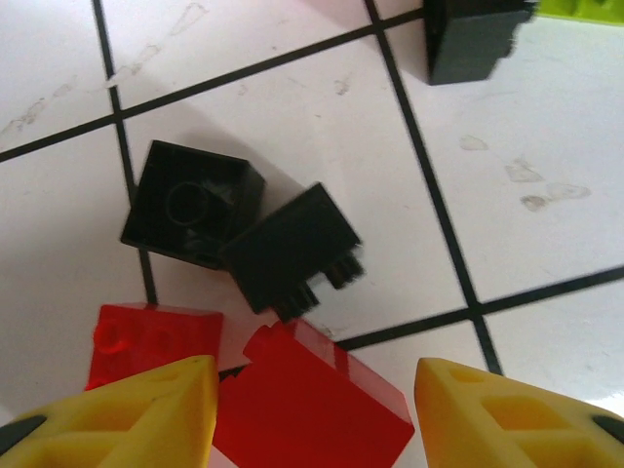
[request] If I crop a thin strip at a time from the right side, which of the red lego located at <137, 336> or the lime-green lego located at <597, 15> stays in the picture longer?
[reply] the red lego
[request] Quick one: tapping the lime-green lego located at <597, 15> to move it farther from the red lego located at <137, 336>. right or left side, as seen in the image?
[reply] left
